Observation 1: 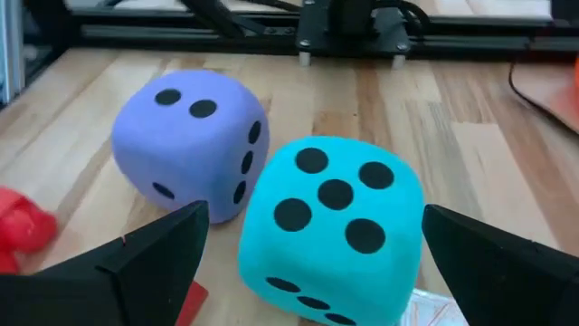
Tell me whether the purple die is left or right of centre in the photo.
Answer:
left
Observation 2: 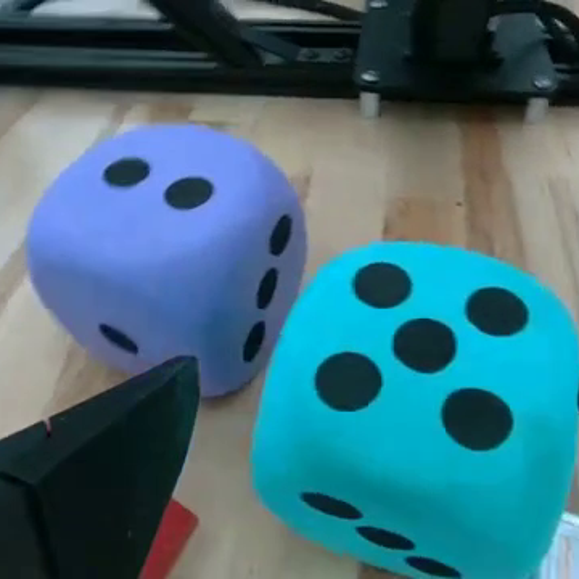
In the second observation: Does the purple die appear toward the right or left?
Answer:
left
